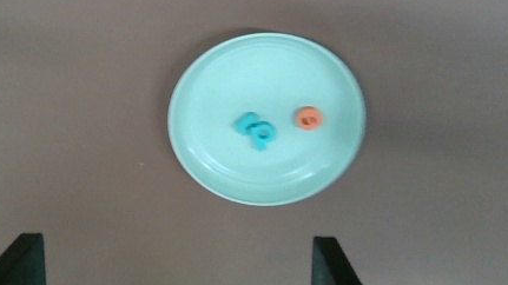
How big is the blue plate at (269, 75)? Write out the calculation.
Physical span ≈ 19.9 cm
Edges: (169, 119), (364, 119)
Span in pixels = 364 − 169 = 195 px
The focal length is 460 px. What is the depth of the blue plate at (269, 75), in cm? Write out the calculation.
Depth = focal length × physical span ÷ span in pixels = 460 × 19.9 ÷ 195 = 46.9 cm
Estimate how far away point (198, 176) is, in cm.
49.8
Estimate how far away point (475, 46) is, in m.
0.452
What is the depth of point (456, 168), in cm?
50.3
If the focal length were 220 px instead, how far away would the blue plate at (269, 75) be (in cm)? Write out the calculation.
Depth = focal length × physical span ÷ span in pixels = 220 × 19.9 ÷ 195 = 22.5 cm
